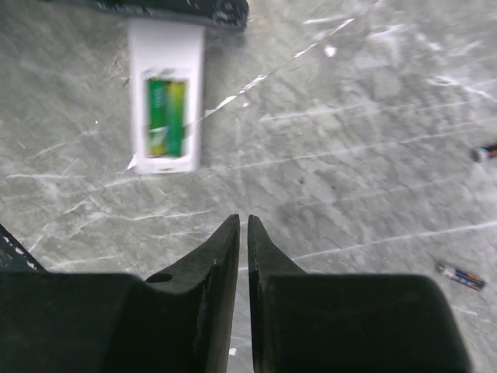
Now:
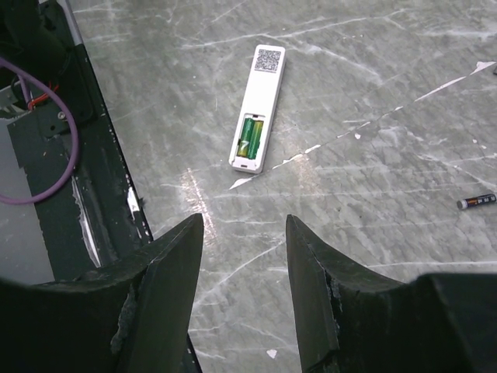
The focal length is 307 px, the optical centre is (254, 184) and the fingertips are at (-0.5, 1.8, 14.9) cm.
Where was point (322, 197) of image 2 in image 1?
[276, 165]
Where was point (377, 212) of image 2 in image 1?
[358, 178]
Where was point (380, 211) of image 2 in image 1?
[361, 176]
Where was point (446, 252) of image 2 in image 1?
[444, 219]
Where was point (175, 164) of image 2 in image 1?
[16, 138]
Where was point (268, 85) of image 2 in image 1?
out of view
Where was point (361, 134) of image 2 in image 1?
[336, 45]
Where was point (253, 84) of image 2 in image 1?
out of view
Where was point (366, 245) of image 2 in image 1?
[340, 224]
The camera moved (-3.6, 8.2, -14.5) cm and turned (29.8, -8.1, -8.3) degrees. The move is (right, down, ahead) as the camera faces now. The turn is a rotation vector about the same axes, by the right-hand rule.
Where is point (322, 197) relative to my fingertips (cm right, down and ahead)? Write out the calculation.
Match in image 1: (276, 165)
Lens distortion: small
Corrected for the turn = (276, 165) rotated by (-29.8, 8.1, 8.3) degrees = (317, 344)
Parallax in y = 344 − 197 = 147 px
Pixels from centre = 344 − 184 = 160 px
Depth = (focal length × move down − pixels from centre × move ahead) / parallax = (307 × 8.2 − 160 × (-14.5)) / 147 = (2517.4 − (-2320)) / 147 = 4837.4 / 147 = 32.9 cm
Right of the camera = (x − centre x) × depth / focal length = (322 − 254) × 32.9 / 307 = 7.3 cm
Down from the camera = (y − centre y) × depth / focal length = (197 − 184) × 32.9 / 307 = 1.4 cm
From the fingertips = (right, down, depth) − fingertips = (7.3, 1.4, 32.9) − (-0.5, 1.8, 14.9) = (7.8, -0.4, 18.0) cm
Would the fingertips close on that exact spot? no
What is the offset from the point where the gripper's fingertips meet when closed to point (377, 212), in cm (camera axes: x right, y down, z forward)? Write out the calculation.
Match in image 1: (358, 178)
Lens distortion: small
Corrected for the turn = (358, 178) rotated by (-29.8, 8.1, 8.3) degrees = (418, 382)
Parallax in y = 382 − 212 = 170 px
Pixels from centre = 382 − 184 = 198 px
Depth = (focal length × move down − pixels from centre × move ahead) / parallax = (307 × 8.2 − 198 × (-14.5)) / 170 = (2517.4 − (-2871)) / 170 = 5388.4 / 170 = 31.7 cm
Right of the camera ≈ 12.9 cm
Down from the camera ≈ 2.9 cm
From the fingertips = (right, down, depth) − fingertips = (12.9, 2.9, 31.7) − (-0.5, 1.8, 14.9) = (13.4, 1.1, 16.8) cm
Would the fingertips close on that exact spot? no
